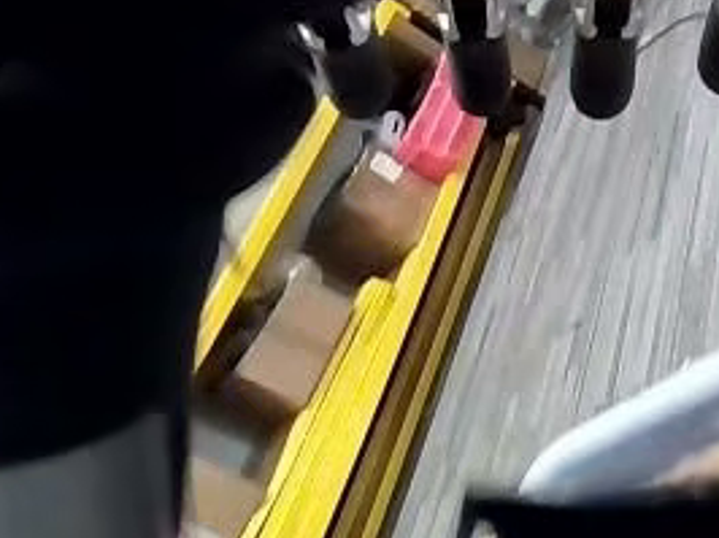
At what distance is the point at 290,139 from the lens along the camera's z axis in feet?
0.22

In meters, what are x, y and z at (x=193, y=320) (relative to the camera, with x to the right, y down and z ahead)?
(-0.013, 0.004, 0.073)

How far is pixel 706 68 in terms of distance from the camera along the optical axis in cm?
17.1

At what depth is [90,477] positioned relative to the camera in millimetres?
69

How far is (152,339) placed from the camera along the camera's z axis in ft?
0.22

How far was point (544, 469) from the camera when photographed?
355 millimetres

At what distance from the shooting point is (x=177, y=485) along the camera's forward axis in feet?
0.27

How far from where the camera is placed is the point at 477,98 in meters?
0.19

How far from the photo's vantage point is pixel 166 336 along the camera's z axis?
6.8cm

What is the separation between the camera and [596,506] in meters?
0.14
